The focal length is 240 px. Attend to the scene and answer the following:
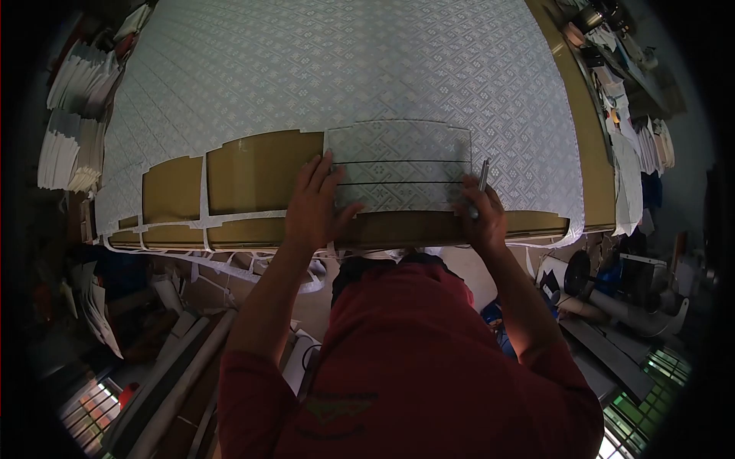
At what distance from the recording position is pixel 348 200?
16.04 inches

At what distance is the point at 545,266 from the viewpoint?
1.333 meters

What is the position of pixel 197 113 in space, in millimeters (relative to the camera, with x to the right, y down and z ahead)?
(-395, -262, 408)

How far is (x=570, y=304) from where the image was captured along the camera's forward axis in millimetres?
1266

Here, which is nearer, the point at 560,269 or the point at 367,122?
the point at 367,122

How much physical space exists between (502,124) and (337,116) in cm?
33.7

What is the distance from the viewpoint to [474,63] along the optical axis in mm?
387

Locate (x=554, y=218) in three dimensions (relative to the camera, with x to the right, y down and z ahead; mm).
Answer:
(438, -12, 407)

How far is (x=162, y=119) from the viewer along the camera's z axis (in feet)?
1.340

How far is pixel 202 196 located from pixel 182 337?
137.8cm

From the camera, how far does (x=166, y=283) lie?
1.366m

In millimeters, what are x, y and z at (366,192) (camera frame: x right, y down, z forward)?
(5, -55, 410)

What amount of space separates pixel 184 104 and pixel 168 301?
172.3cm

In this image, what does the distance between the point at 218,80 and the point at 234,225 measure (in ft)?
1.163

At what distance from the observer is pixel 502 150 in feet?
1.313

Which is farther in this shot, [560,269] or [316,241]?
[560,269]

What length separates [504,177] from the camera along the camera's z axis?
1.324 feet

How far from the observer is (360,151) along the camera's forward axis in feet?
1.333

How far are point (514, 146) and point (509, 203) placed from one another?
12.4 cm

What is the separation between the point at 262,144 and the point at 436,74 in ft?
1.236
